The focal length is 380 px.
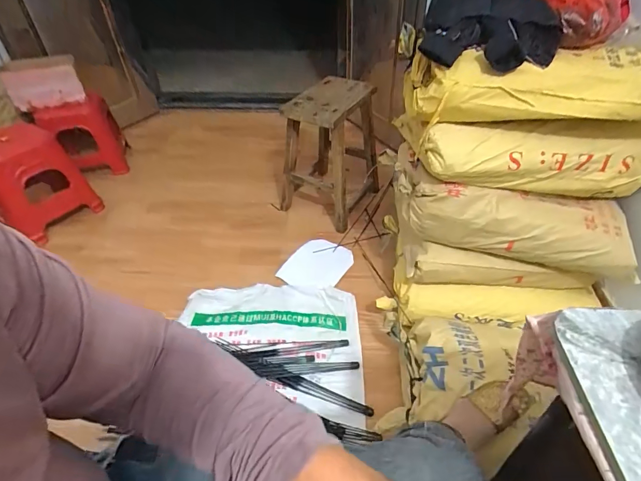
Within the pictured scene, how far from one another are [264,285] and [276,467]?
121.9 cm

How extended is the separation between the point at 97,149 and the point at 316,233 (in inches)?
58.00

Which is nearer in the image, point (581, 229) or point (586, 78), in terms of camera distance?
point (586, 78)

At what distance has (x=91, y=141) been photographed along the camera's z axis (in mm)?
2214

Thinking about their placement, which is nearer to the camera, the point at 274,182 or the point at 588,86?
the point at 588,86

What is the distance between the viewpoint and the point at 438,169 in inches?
38.11

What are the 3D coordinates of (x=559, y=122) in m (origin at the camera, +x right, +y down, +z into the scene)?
(0.611, -0.303, 0.933)

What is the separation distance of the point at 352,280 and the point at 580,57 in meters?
1.00

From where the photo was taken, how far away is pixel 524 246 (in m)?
1.04

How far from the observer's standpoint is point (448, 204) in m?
1.01

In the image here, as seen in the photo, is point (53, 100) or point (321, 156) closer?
point (321, 156)

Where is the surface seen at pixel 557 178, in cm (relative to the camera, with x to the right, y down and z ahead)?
(63.0, -16.4, 97.6)

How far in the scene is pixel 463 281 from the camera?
114.5 centimetres

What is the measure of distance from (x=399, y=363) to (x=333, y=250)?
595 millimetres

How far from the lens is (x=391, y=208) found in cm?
193.9

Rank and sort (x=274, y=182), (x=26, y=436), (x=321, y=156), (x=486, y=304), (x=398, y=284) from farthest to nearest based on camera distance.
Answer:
(x=274, y=182) > (x=321, y=156) > (x=398, y=284) > (x=486, y=304) > (x=26, y=436)

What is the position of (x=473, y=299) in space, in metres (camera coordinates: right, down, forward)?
(0.476, 0.183, 1.167)

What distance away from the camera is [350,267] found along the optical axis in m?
1.56

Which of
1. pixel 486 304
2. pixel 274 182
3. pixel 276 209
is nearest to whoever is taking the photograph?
pixel 486 304

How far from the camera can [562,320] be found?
0.36m

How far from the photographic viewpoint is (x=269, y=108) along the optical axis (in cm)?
276.3

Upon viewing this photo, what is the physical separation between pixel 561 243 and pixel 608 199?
0.686 ft

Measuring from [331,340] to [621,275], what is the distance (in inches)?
33.83
